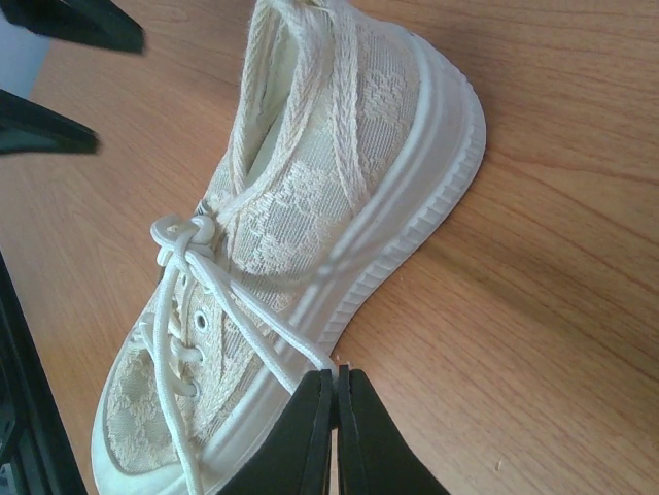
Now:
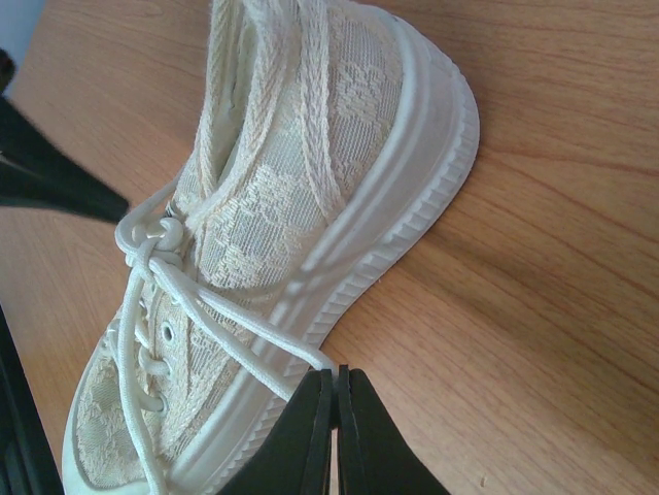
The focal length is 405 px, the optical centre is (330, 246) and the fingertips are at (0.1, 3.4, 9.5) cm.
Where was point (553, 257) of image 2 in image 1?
[567, 259]
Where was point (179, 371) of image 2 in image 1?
[213, 356]
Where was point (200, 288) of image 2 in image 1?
[231, 279]
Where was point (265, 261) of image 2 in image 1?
[297, 248]
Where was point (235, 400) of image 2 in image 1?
[264, 383]
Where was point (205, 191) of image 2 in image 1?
[236, 188]
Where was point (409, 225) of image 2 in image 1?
[424, 219]
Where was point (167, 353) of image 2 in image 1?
[200, 340]
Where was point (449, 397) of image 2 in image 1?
[466, 388]
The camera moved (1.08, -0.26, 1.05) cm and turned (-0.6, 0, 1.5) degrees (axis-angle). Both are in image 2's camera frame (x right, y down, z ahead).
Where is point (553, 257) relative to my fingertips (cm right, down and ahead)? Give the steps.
Same point in image 1: (567, 259)
Lens distortion: small
Corrected for the turn = (567, 259) rotated by (0.6, 0, -1.5) degrees = (567, 249)
Shift in x = 567 - 553 = 14 px
Pixels from centre = 567 - 330 = 237 px
Depth = (focal length * move right - pixels from centre * move ahead) / shift = (405 * 1.08 - 237 * 1.05) / 14 = (437.4 - 248.85) / 14 = 188.55 / 14 = 13.5 cm
Right of the camera = (x - centre x) * depth / focal length = (553 - 330) * 13.5 / 405 = 7.4 cm
Down from the camera = (y - centre y) * depth / focal length = (257 - 246) * 13.5 / 405 = 0.4 cm
Offset = (right, down, depth) - fingertips = (7.4, 0.4, 13.5) - (0.1, 3.4, 9.5) = (7.3, -3.0, 4.0) cm
Between the fingers? no
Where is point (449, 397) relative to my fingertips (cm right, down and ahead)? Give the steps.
Same point in image 1: (466, 388)
Lens distortion: small
Corrected for the turn = (466, 388) rotated by (0.6, 0, -1.5) degrees = (469, 380)
Shift in x = 469 - 449 = 20 px
Pixels from centre = 469 - 330 = 139 px
Depth = (focal length * move right - pixels from centre * move ahead) / shift = (405 * 1.08 - 139 * 1.05) / 20 = (437.4 - 145.95) / 20 = 291.45 / 20 = 14.6 cm
Right of the camera = (x - centre x) * depth / focal length = (449 - 330) * 14.6 / 405 = 4.3 cm
Down from the camera = (y - centre y) * depth / focal length = (397 - 246) * 14.6 / 405 = 5.4 cm
Offset = (right, down, depth) - fingertips = (4.3, 5.4, 14.6) - (0.1, 3.4, 9.5) = (4.2, 2.0, 5.1) cm
Between the fingers? no
